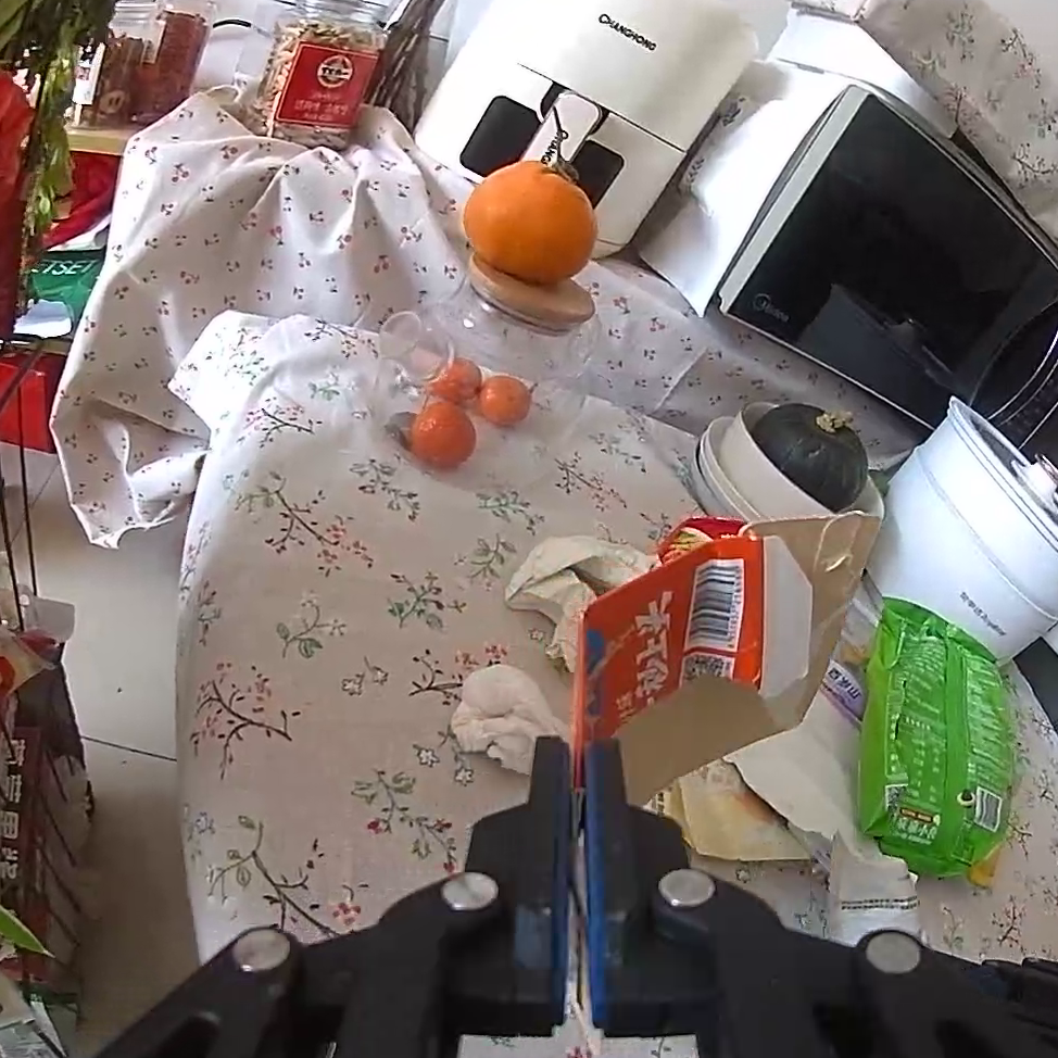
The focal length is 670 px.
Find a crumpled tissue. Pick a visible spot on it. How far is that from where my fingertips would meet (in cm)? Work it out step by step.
Where the fingertips would meet: at (574, 766), depth ~ 13.1 cm
Crumpled tissue: at (506, 718), depth ~ 28.9 cm
Ahead = object depth - fingertip depth = 28.9 - 13.1 = 15.8 cm
Right of the fingertips ~ -3.0 cm
Down from the fingertips ~ 2.1 cm
Total distance = sqrt(ahead**2 + right**2 + down**2) = sqrt(15.8**2 + (-3.0)**2 + 2.1**2) = 16.2 cm
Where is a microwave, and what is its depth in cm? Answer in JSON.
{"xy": [918, 267], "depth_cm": 50.1}
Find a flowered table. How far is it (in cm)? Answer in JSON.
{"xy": [322, 603], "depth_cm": 30.8}
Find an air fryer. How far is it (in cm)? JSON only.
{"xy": [592, 71], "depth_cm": 42.2}
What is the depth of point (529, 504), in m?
0.433
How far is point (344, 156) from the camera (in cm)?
47.8
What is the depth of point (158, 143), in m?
0.367
